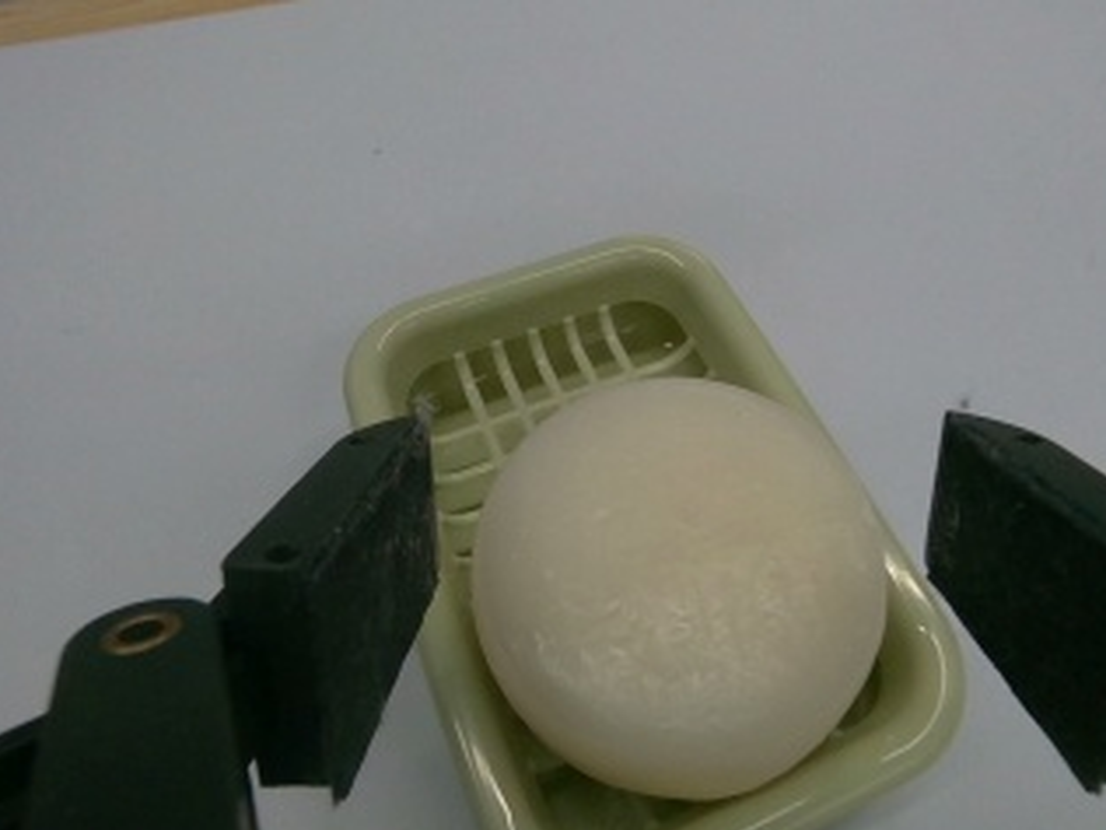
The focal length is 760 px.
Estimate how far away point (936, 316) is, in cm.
20.4
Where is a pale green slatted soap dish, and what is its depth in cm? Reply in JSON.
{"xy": [617, 313], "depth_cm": 17.8}
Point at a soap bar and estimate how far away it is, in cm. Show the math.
Pixel: (680, 586)
Endpoints: (679, 379), (679, 796)
Apparent size = 796 - 379 = 417 px
Actual size ≈ 6.5 cm
Depth = focal length · actual size / apparent size = 760 · 6.5 / 417 = 11.8 cm
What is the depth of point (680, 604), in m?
0.11
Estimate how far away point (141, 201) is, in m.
0.22
